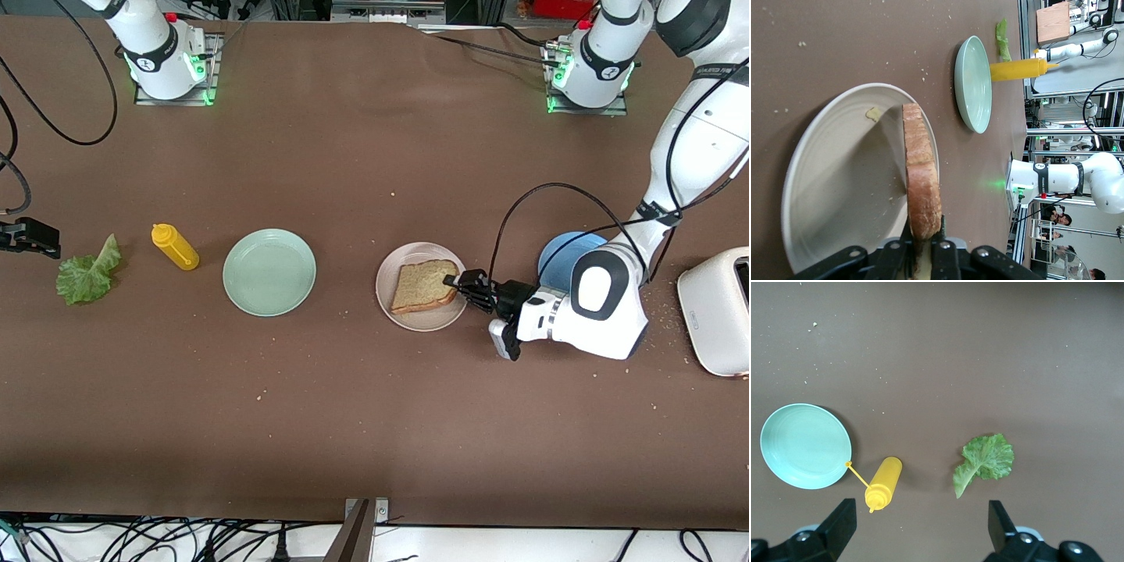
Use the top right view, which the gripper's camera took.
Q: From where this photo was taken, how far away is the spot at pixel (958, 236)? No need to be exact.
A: 438 mm.
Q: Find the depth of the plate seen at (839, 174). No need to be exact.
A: 182 mm.
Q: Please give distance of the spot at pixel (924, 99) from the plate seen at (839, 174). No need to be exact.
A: 175 mm.
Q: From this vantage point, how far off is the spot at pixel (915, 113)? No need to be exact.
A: 185 mm.
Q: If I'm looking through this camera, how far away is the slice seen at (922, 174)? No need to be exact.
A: 129 mm.
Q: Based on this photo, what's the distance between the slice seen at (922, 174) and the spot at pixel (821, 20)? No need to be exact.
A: 152 mm.
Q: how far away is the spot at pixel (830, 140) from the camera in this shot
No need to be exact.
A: 176 mm.
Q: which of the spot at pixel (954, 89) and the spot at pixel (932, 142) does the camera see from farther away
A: The spot at pixel (954, 89).
